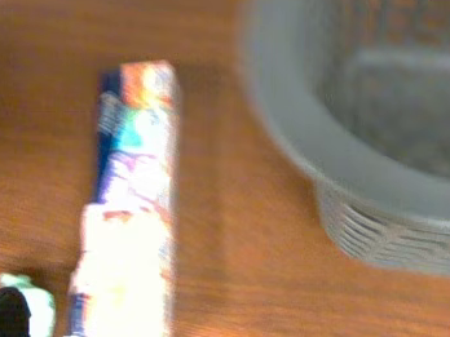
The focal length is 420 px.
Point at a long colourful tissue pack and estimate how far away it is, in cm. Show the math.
Location: (123, 275)
Edge pixels: (86, 205), (172, 208)
Apparent size = √((172 - 86)² + (208 - 205)²) = 86 px
Actual size ≈ 7.5 cm
Distance = focal length · actual size / apparent size = 420 · 7.5 / 86 = 36.6 cm
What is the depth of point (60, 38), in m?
0.53
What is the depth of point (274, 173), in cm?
42.9
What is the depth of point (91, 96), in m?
0.48
